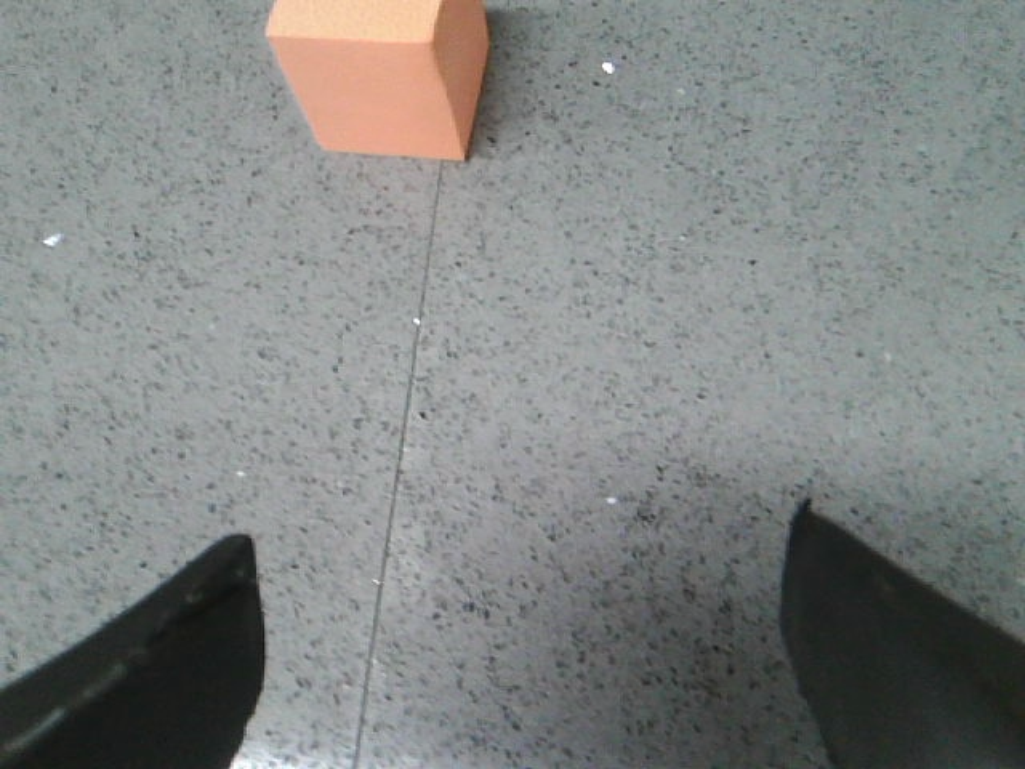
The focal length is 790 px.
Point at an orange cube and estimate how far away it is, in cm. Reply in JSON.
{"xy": [381, 72], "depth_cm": 27.7}
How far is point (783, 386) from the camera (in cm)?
27.0
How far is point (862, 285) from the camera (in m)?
0.281
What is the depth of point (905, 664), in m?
0.083
